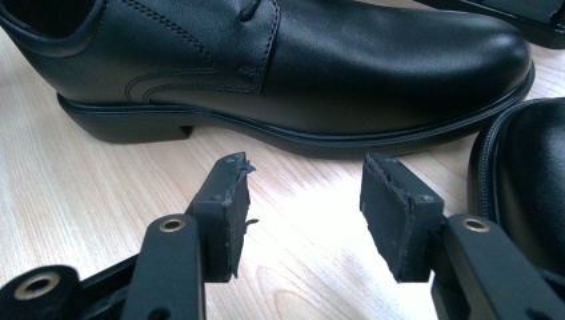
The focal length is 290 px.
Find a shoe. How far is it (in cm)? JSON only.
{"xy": [341, 78], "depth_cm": 13.7}
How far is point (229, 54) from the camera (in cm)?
13.6
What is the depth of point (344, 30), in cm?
13.7
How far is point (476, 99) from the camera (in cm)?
14.4
